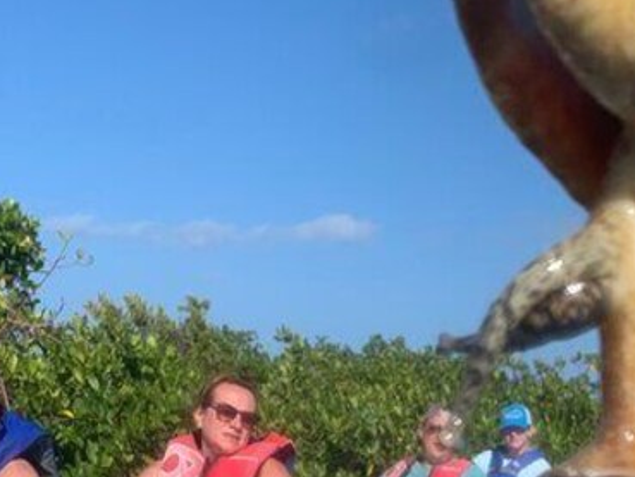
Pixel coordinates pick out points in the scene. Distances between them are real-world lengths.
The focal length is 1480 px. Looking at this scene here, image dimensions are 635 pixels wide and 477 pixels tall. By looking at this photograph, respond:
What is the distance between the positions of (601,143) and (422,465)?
38.2ft

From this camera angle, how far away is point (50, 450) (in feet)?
20.3

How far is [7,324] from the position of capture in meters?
12.0

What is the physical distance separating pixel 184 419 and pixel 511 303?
10.9m

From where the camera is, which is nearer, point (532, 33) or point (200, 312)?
point (532, 33)

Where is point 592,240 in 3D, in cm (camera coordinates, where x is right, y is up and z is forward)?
(22, 0, 121)

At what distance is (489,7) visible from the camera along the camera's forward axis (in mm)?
1283

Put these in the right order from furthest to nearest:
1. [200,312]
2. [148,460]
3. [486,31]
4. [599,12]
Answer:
1. [200,312]
2. [148,460]
3. [486,31]
4. [599,12]

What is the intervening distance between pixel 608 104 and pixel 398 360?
64.8ft

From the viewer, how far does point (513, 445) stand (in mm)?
13885

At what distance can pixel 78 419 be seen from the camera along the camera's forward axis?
11306 mm

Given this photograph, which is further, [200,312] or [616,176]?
[200,312]

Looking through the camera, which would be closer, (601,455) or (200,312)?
(601,455)

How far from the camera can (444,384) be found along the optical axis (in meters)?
18.3

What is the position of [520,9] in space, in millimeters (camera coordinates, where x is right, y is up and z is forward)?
(171, 192, 1254)

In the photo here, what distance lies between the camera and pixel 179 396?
12233mm

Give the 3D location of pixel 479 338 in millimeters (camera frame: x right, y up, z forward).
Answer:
(138, -85, 1263)

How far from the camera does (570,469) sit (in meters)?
1.09

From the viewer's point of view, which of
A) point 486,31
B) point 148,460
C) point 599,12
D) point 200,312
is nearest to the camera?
point 599,12

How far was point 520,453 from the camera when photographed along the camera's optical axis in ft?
45.9

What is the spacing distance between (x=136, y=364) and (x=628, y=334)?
11.2 meters

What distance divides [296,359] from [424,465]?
6681 millimetres

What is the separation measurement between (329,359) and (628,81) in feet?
61.4
